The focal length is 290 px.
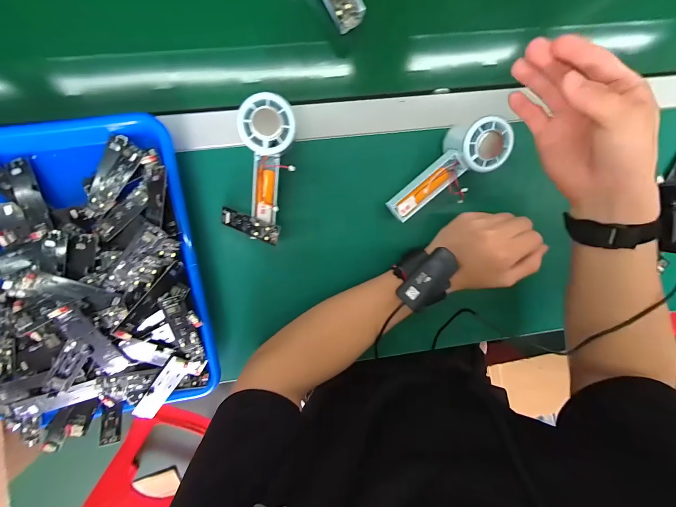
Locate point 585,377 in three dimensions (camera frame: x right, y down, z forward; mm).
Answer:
(305, 154, 361)

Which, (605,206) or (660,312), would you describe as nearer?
(605,206)

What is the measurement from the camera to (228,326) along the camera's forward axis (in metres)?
0.36

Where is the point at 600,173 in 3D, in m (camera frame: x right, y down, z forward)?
(0.234, -0.071, 0.260)

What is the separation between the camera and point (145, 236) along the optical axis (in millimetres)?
290

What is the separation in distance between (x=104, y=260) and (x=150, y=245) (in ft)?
0.21

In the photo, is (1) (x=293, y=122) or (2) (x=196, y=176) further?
(2) (x=196, y=176)

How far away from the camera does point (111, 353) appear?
12.30 inches

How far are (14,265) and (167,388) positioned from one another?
207 mm

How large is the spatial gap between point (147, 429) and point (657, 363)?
1.20 metres

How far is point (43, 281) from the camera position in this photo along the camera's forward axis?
0.28 m

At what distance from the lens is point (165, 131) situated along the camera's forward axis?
31.2cm

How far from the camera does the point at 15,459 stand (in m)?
0.91

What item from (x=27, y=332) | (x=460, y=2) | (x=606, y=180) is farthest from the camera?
(x=460, y=2)

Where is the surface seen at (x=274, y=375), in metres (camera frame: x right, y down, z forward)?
(-0.067, 0.127, 0.304)

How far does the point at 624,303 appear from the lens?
12.11 inches

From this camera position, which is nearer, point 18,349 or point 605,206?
point 605,206

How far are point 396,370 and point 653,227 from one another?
0.29 metres

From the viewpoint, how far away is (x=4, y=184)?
0.31m

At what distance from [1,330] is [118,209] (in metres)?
0.17

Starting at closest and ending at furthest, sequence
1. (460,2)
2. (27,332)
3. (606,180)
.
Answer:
(606,180) < (27,332) < (460,2)

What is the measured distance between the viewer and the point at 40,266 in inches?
11.90

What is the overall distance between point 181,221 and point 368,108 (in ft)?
1.09
